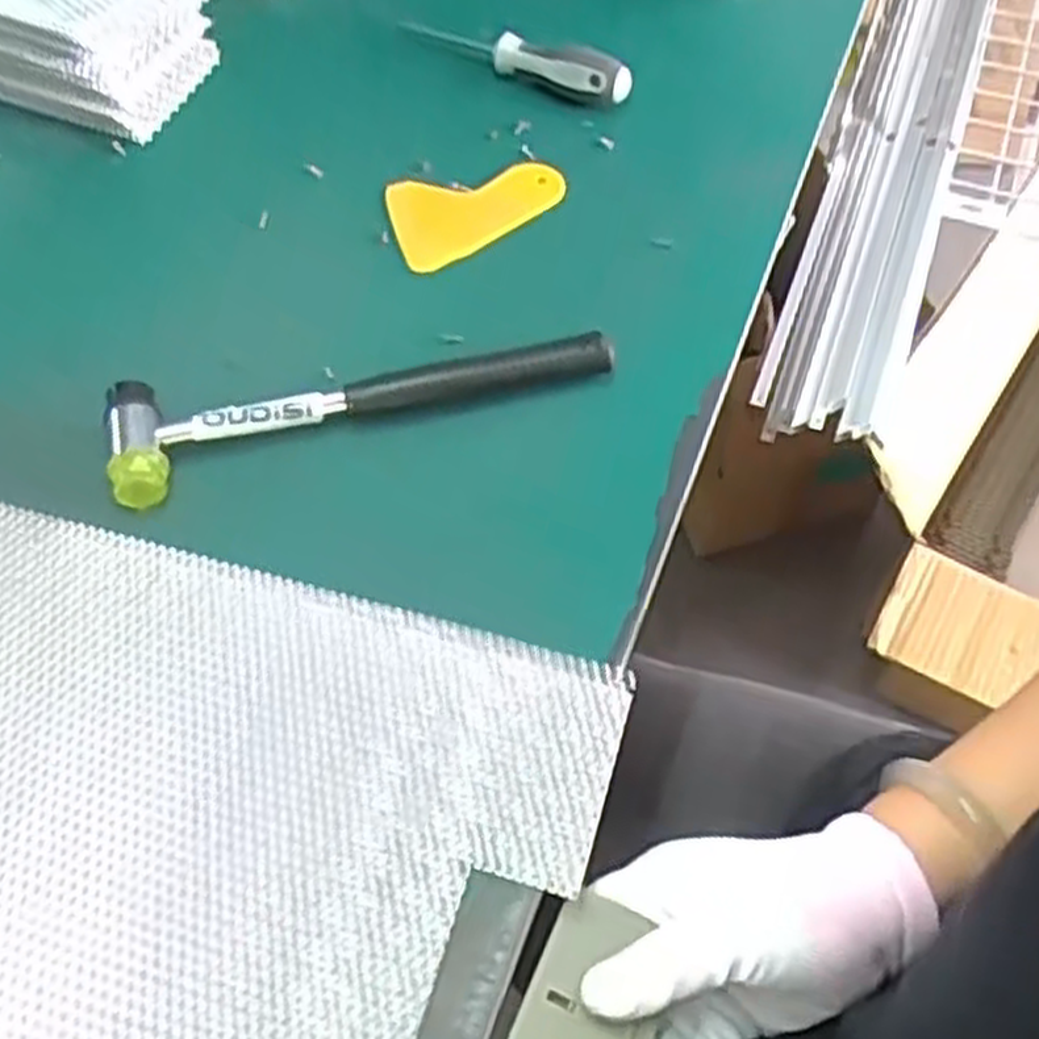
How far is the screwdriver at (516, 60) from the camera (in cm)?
64.4
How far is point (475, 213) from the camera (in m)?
0.584
